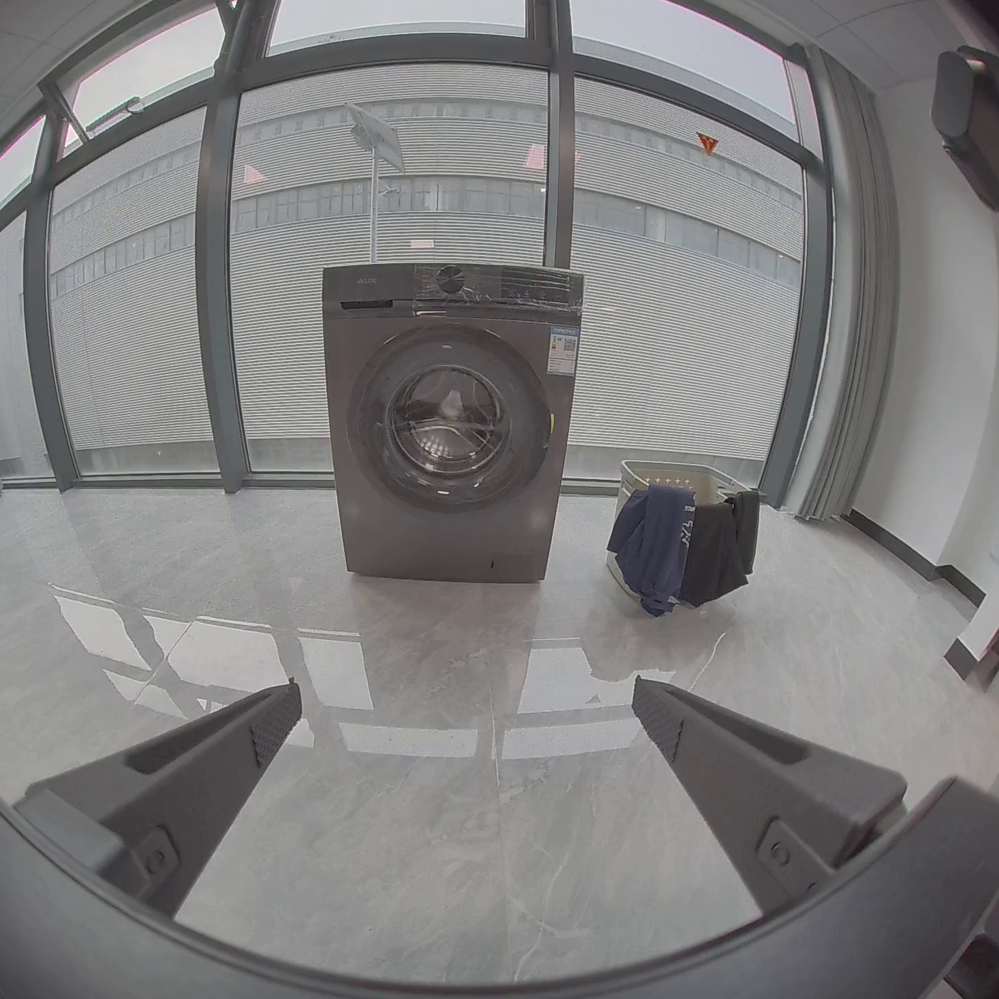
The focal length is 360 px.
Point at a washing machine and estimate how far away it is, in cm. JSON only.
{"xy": [448, 363], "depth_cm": 76.5}
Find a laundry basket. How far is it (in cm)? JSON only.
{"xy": [712, 486], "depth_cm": 102.8}
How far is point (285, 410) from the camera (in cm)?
155.8
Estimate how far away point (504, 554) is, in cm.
98.8
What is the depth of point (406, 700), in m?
0.677
